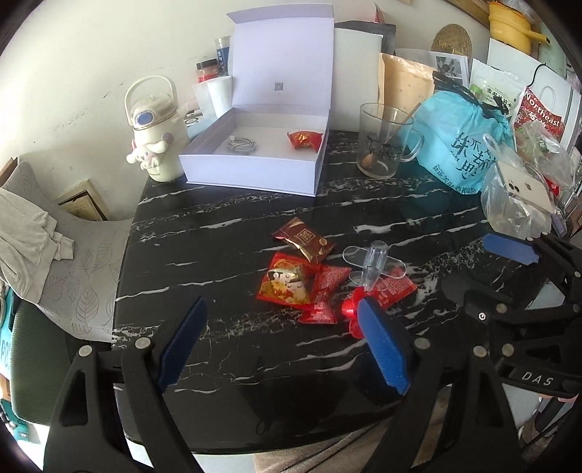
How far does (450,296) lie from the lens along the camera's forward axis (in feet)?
0.674

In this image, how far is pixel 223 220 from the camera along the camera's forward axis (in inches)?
11.80

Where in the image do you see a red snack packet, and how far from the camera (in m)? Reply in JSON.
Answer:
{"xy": [305, 138], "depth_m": 0.373}

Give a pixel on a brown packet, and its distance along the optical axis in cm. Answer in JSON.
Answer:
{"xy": [304, 238], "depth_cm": 25.8}

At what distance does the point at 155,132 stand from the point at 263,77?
0.868ft

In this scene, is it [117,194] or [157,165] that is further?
[117,194]

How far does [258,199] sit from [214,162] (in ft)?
0.291

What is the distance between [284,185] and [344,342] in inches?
8.76

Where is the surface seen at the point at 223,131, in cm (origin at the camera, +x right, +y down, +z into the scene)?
(-12.8, -21.8, 43.0)

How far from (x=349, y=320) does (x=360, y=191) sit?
19.9 centimetres

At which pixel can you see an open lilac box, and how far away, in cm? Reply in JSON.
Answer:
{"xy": [255, 175], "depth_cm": 31.4}

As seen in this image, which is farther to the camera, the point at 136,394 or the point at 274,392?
the point at 274,392

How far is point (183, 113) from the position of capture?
0.575 meters

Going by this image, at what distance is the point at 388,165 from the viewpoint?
310mm

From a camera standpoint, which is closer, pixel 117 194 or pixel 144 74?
pixel 144 74

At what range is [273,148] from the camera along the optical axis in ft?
1.335

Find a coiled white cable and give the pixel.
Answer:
(242, 144)

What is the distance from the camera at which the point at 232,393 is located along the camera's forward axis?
0.164 m

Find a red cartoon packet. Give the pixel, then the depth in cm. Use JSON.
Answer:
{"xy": [287, 284], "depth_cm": 20.8}

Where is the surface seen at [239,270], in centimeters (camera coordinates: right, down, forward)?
(-5.1, 4.2, 24.9)

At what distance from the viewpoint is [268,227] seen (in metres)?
0.287

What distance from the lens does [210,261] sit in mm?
258
